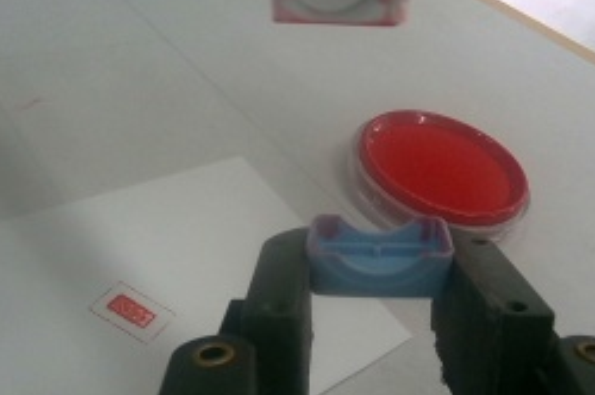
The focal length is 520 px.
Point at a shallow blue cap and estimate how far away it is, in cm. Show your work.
Location: (377, 253)
Opposite edges: (307, 255), (450, 258)
Size in the image = sqrt((450 - 307)^2 + (258 - 255)^2) = 143 px
Physical size ≈ 2.2 cm
Depth = focal length * physical size / size in the image = 520 * 2.2 / 143 = 8.0 cm
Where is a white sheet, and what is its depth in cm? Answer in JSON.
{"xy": [3, 315], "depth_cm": 14.3}
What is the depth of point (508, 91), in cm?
32.4
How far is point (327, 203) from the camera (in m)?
0.208
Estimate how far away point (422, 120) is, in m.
0.243
